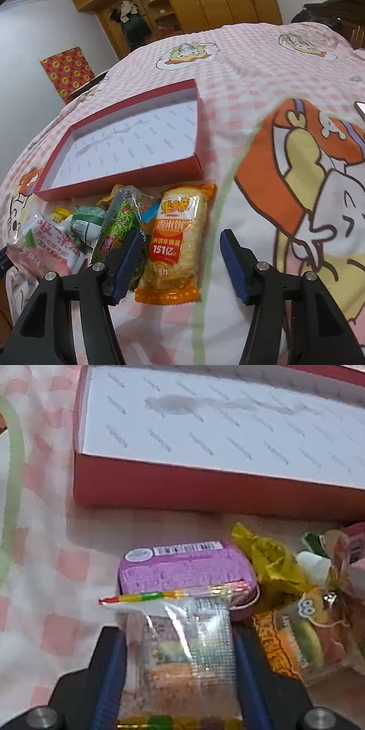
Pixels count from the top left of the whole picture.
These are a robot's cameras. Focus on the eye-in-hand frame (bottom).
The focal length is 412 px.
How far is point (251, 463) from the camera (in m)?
0.26
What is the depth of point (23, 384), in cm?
23.8
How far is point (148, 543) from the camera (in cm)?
20.5
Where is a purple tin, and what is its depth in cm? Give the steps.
Position in the image: (183, 566)
Edges: (124, 556), (258, 587)
Size in the image = √((258 − 124)² + (587 − 556)²) = 138 px
Actual size ≈ 6.2 cm
Depth = focal length × actual size / size in the image = 412 × 6.2 / 138 = 18.5 cm
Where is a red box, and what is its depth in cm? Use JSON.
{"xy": [260, 492], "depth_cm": 21.1}
